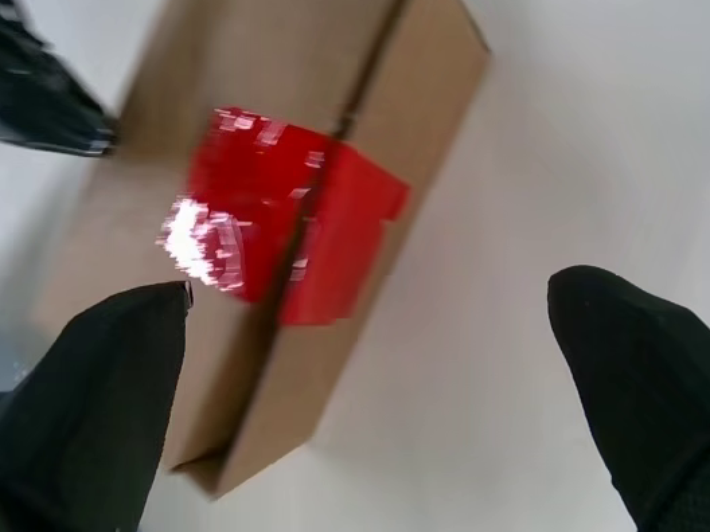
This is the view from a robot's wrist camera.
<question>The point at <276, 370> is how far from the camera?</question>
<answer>The camera is 141 millimetres from the point at <276, 370>.</answer>
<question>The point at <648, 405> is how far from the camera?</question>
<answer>The camera is 71 millimetres from the point at <648, 405>.</answer>
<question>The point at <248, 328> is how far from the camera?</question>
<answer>The camera is 135 millimetres from the point at <248, 328>.</answer>
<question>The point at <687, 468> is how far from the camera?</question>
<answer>The camera is 64 millimetres from the point at <687, 468>.</answer>
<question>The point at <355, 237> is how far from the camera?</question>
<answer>The camera is 146 millimetres from the point at <355, 237>.</answer>
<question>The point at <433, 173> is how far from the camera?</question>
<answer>The camera is 170 millimetres from the point at <433, 173>.</answer>
